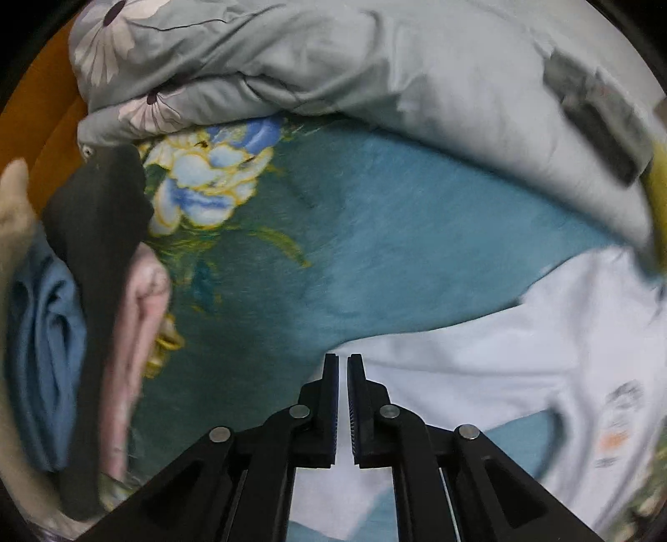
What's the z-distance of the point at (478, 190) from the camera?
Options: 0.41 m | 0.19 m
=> 0.19 m
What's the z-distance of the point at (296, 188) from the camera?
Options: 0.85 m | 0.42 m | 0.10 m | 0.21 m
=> 0.21 m
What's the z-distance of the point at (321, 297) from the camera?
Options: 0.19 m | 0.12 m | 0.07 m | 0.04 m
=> 0.19 m
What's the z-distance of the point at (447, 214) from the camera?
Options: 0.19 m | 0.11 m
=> 0.19 m
